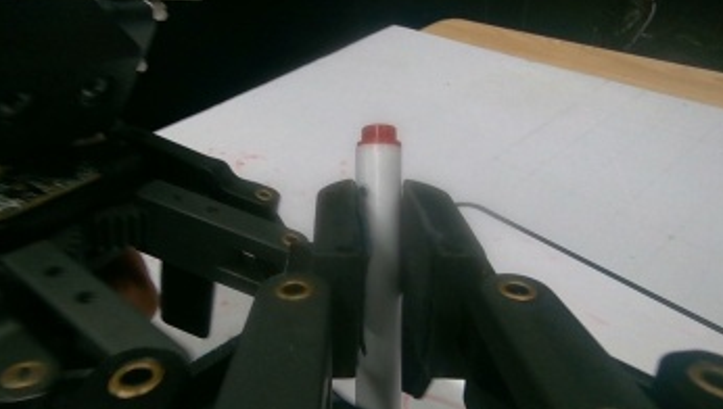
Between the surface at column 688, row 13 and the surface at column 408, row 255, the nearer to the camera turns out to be the surface at column 408, row 255.
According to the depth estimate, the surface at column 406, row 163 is 0.34 meters from the camera.
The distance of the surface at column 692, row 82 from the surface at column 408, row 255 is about 0.44 meters.
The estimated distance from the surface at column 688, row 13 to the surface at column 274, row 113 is 1.76 meters.
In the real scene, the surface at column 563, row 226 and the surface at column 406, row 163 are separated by 0.12 meters, point to point.
